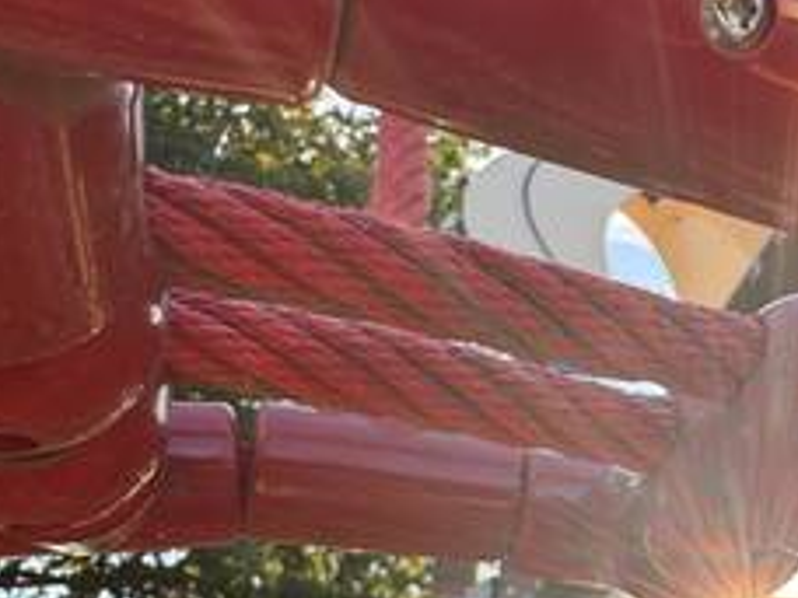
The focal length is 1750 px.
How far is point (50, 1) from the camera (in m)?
0.200
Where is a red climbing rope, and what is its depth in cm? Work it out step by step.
Pixel: (411, 379)
Edges: (173, 330), (673, 435)
Span in the image = √((673 - 173)² + (435 - 330)²) = 511 px
Actual span ≈ 8.4 cm
Distance from the camera = focal length × actual span / span in the image = 1750 × 8.4 / 511 = 28.8 cm
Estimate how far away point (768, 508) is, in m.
0.281
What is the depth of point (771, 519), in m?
0.281
